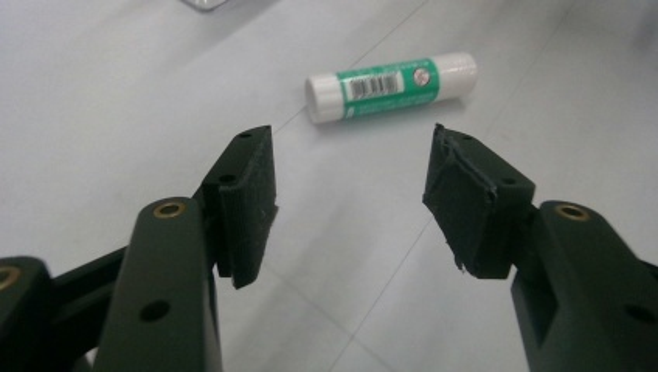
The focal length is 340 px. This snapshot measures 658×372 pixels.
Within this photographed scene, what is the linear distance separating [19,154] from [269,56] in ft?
0.46

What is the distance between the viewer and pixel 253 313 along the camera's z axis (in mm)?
137

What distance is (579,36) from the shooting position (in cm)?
25.6

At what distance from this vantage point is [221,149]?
174mm

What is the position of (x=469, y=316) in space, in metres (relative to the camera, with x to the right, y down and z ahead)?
(0.060, 0.056, 0.143)

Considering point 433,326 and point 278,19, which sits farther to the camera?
point 278,19

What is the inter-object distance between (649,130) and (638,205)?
64 millimetres

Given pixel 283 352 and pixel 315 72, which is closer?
pixel 283 352

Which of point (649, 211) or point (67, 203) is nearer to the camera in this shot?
point (67, 203)

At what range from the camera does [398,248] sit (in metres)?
0.16

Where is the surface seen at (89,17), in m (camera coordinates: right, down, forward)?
(-0.153, -0.108, 0.213)

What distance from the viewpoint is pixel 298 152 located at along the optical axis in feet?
0.58

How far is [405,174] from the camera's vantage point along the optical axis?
6.98 inches

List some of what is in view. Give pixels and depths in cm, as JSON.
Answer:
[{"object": "counter", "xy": [117, 99], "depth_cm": 18.3}, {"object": "barcoded green-and-white glue stick", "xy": [391, 86], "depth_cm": 17.8}]

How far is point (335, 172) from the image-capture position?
17.3cm

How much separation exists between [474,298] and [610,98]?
0.18m

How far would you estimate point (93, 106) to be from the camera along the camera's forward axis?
0.18 meters

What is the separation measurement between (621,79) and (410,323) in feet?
0.78
